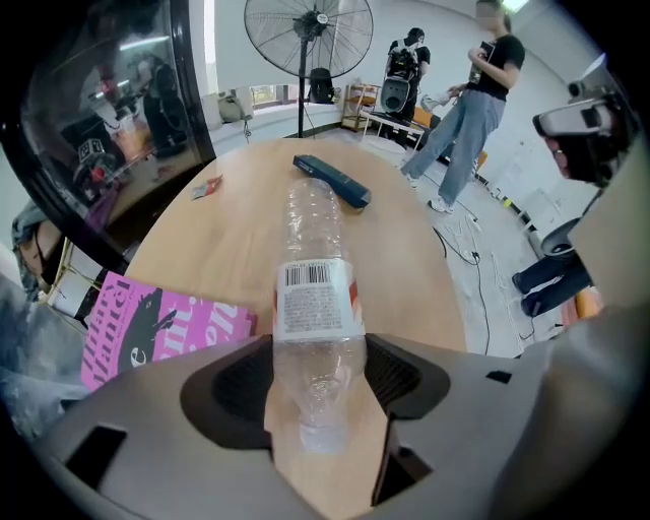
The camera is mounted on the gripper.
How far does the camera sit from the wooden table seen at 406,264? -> 19 cm
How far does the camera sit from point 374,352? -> 7 cm
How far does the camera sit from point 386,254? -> 20 cm
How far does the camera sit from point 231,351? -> 6 cm
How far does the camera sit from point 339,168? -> 31 cm
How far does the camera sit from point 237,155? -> 32 cm
